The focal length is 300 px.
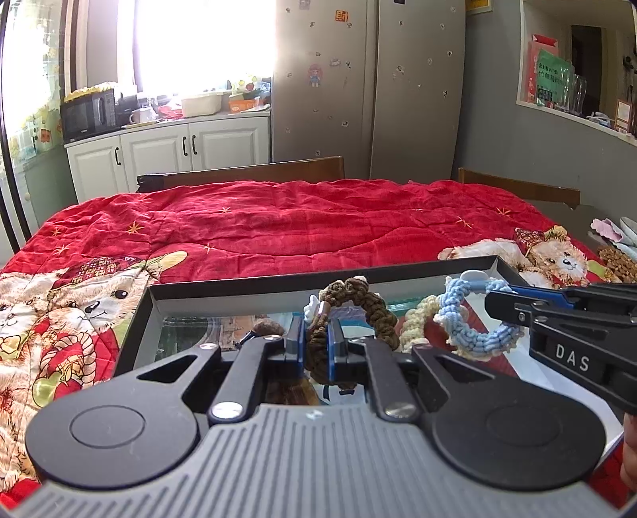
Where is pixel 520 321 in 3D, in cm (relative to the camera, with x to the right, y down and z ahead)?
(12.1, 4.0, 14.0)

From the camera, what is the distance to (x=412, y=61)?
3.519ft

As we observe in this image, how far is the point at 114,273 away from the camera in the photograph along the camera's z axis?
0.887ft

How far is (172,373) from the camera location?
0.08 m

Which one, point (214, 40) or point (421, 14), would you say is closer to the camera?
point (421, 14)

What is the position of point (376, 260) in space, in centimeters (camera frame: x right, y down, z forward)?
(6.5, 0.8, 31.0)

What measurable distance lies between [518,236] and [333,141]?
1.01m

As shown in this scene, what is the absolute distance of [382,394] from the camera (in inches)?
2.63

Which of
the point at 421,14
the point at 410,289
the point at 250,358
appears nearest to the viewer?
the point at 250,358

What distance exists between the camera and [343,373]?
95 mm

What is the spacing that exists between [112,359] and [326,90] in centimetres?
122.3

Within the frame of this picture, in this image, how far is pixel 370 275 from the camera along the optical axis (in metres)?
0.23

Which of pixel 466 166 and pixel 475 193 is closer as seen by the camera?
pixel 475 193

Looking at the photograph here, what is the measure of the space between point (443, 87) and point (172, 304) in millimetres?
1440

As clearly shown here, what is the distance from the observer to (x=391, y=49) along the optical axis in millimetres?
1037

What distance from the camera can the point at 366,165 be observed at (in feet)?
4.29

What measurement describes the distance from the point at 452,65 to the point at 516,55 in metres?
0.34
